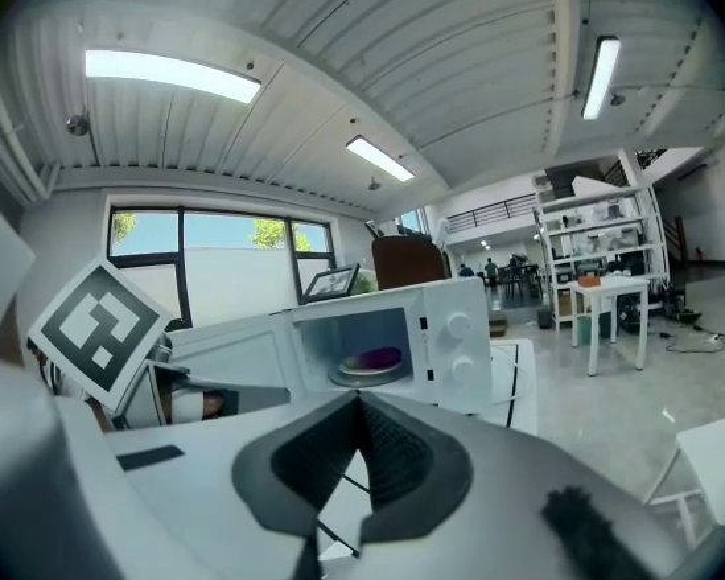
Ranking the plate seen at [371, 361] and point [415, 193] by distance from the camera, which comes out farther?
Point [415, 193] is deeper.
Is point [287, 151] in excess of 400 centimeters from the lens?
no
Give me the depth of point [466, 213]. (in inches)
146.9 inches or so.
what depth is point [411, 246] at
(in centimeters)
Its depth is about 39.5 centimeters.
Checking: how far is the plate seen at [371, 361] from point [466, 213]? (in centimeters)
approx 428.5 centimeters
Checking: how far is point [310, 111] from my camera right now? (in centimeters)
150.3 centimeters from the camera.
